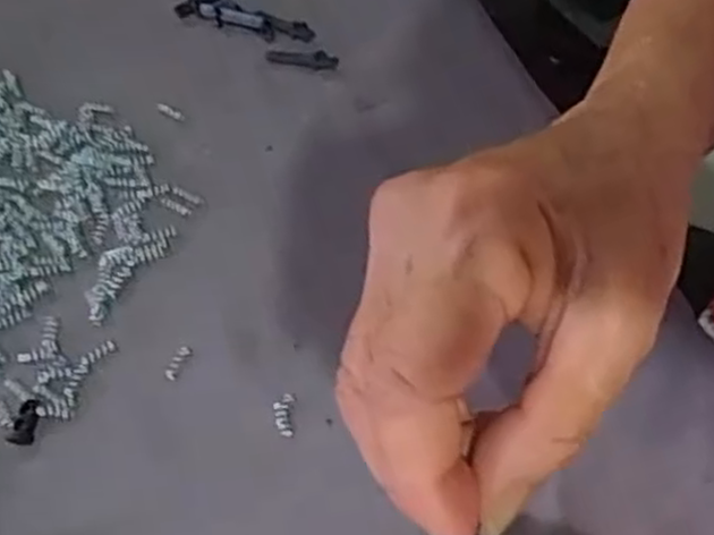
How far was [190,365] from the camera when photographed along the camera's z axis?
33.7 cm

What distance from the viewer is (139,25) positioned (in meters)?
0.424

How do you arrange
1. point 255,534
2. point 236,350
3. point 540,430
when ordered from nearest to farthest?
point 540,430, point 255,534, point 236,350

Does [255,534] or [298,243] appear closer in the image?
[255,534]

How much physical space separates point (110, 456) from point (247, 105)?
16.9cm

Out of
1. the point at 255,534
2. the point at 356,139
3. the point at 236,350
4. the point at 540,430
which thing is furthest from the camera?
the point at 356,139

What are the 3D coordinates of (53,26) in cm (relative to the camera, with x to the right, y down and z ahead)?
(-14.5, -11.6, 42.9)

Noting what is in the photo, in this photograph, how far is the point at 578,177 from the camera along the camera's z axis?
0.615ft

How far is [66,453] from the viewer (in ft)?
1.070

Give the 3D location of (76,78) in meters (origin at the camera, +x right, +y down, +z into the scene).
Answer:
(-0.128, -0.087, 0.409)

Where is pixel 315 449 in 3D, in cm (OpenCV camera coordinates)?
(-1.5, 6.7, 31.8)

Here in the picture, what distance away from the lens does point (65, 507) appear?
315mm

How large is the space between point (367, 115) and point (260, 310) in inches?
4.21

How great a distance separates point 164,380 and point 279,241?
0.240 feet

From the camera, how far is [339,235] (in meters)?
0.364

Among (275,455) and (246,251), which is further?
(246,251)

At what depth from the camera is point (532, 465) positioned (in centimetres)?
18.7

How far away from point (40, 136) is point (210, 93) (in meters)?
0.077

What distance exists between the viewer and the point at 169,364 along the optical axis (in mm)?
337

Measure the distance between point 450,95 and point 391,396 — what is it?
24.1 centimetres

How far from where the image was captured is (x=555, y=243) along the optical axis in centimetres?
17.9

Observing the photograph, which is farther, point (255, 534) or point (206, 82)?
point (206, 82)

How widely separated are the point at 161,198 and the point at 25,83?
97mm
